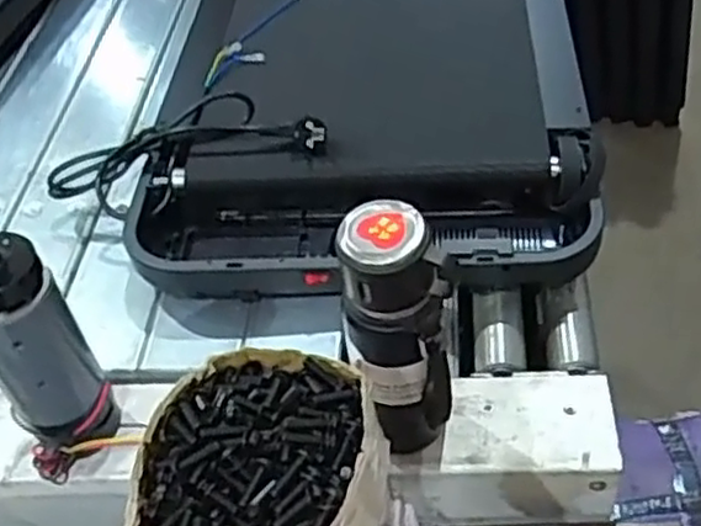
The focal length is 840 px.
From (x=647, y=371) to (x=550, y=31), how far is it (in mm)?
799

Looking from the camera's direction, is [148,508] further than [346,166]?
No

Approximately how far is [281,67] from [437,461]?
775mm

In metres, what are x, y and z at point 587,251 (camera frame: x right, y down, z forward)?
(0.229, -0.011, 0.799)

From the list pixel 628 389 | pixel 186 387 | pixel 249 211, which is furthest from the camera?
pixel 628 389

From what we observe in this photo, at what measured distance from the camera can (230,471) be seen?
51.9 cm

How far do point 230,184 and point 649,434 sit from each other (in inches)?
26.70

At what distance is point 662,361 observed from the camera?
5.435ft

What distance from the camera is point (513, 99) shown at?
130.5cm

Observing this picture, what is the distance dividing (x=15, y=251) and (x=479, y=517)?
0.45m

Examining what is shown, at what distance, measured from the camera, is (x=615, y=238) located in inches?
71.45

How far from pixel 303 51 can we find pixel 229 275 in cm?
55.1

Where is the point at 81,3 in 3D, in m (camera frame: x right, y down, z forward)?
(-0.407, -0.396, 1.340)

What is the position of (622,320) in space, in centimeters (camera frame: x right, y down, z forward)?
(56.6, 12.0, 170.7)

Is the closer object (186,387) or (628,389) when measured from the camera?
(186,387)

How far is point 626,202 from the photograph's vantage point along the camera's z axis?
6.287 feet

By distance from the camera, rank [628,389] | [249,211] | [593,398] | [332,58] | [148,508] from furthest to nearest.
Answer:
[628,389] → [332,58] → [249,211] → [593,398] → [148,508]

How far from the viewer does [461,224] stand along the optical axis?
88.6 centimetres

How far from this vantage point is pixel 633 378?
5.385ft

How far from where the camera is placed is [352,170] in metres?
0.89

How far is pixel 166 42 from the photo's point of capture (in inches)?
52.73

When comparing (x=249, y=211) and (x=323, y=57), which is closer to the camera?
(x=249, y=211)

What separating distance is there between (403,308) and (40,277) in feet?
0.89
